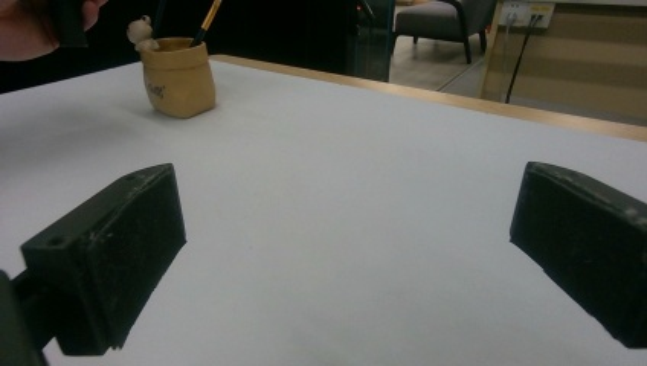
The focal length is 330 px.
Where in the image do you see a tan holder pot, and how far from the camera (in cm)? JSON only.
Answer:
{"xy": [179, 78], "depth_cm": 36.5}

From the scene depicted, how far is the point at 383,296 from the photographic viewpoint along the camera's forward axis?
180mm

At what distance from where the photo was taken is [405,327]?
0.165 m

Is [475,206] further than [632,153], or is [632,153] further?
[632,153]

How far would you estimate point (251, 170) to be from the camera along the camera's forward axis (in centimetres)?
29.3

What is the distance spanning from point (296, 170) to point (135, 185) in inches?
8.58

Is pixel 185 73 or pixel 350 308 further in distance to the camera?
pixel 185 73

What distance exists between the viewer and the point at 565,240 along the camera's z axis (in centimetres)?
7.5

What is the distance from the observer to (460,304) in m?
0.175

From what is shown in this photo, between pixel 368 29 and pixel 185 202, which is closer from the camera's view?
pixel 185 202

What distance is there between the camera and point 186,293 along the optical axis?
0.611 ft

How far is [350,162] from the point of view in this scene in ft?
0.984

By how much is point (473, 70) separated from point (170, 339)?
327.7 cm

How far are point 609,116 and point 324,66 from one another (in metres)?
1.159

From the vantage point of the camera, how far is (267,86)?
488 millimetres

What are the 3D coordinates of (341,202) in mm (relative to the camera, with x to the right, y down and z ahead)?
(14, 14, 252)

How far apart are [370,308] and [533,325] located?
0.080 metres

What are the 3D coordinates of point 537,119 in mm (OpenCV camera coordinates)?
(263, -78, 401)
